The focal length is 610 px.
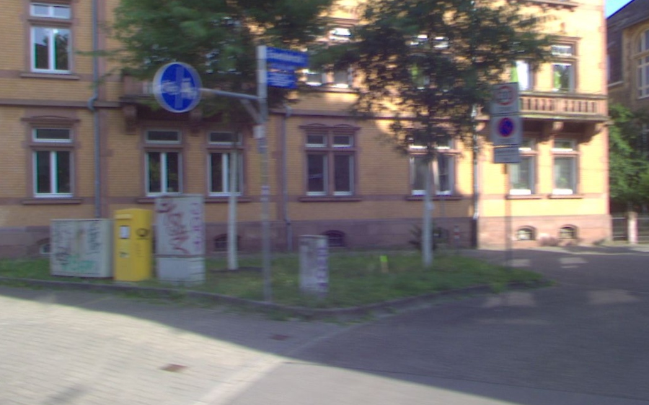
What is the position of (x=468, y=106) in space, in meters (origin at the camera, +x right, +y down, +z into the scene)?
(2.72, -1.75, 11.39)

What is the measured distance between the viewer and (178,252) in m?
10.2

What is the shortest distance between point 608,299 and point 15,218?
54.6ft

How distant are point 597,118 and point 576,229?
168 inches

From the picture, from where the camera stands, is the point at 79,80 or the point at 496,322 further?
the point at 79,80

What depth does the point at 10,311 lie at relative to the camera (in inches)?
336

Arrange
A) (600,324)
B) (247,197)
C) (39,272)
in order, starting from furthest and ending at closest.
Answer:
1. (247,197)
2. (39,272)
3. (600,324)

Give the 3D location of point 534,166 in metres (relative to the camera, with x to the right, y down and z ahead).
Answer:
(8.30, -1.38, 23.63)

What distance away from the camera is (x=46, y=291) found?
35.2 feet

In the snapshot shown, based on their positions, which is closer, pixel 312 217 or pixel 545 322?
pixel 545 322

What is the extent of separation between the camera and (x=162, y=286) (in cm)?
990

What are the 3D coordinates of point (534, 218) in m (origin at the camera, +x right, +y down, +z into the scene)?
(8.21, 0.61, 23.38)

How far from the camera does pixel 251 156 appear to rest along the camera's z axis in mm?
20559

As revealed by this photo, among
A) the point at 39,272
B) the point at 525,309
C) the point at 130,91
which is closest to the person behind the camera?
the point at 525,309

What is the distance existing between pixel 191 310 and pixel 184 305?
1.06 ft

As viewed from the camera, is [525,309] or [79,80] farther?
[79,80]

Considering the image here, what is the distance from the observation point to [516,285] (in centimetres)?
1101

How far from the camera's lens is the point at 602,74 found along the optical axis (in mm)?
24433

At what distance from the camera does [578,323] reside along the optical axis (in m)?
8.05

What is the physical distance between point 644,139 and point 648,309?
2735cm

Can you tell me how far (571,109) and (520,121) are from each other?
13.6 metres

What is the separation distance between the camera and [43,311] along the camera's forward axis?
854cm

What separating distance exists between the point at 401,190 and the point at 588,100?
26.7ft
